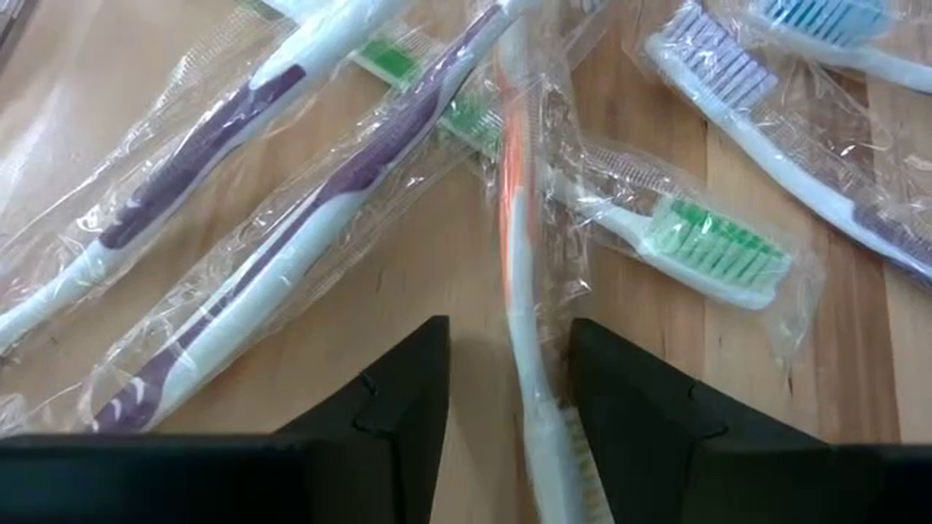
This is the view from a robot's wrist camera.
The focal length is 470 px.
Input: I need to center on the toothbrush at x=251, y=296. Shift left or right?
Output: To grasp the toothbrush at x=251, y=296, the jaws have to slide left.
